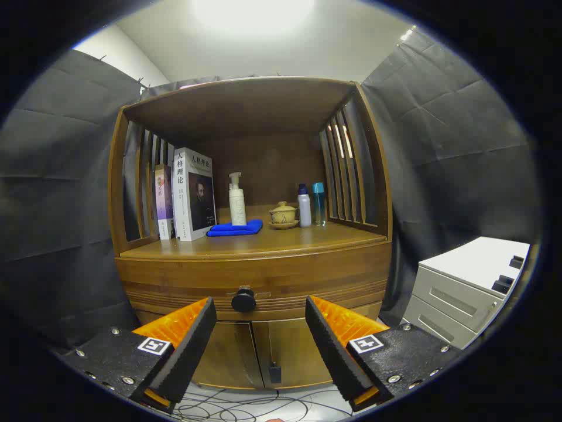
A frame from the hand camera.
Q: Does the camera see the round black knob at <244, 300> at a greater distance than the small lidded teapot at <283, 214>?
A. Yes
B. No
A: B
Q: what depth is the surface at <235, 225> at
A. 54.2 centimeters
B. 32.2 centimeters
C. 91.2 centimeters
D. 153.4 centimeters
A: A
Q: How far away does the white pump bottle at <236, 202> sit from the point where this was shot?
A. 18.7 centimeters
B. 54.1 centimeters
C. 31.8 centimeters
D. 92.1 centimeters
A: B
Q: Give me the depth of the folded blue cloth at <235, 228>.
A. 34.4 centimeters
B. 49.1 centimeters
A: B
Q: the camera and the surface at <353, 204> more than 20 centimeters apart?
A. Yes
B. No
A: A
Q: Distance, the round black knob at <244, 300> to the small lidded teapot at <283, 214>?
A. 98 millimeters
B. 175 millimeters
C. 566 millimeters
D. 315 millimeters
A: D
